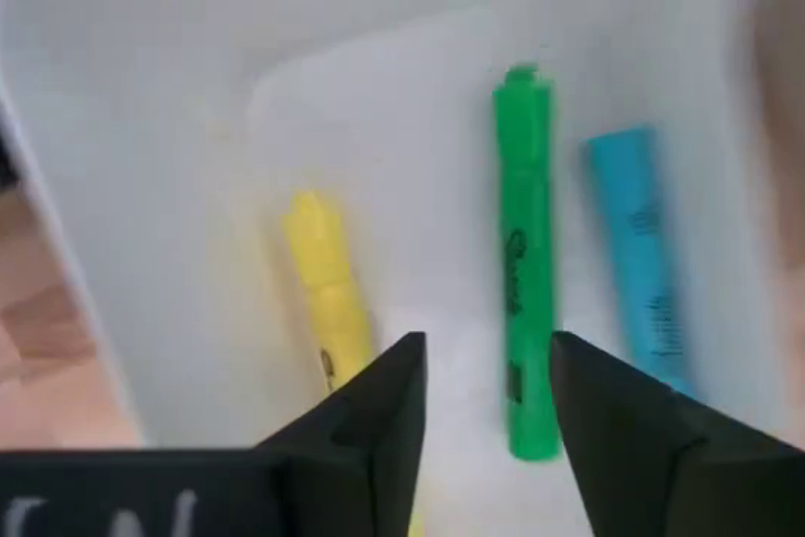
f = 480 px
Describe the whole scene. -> A white container holds a yellow marker, a green marker and a blue marker-like object. Two dark gripper fingers reach in from the bottom of the view. A brownish surface is visible outside the container.
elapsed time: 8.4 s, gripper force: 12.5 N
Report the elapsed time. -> The elapsed time is 8.4 s.
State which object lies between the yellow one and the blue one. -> The green marker lies between the yellow one and the blue one.
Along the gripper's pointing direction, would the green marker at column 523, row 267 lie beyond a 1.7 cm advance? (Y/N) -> Y
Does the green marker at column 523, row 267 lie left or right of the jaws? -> right
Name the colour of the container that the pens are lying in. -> White
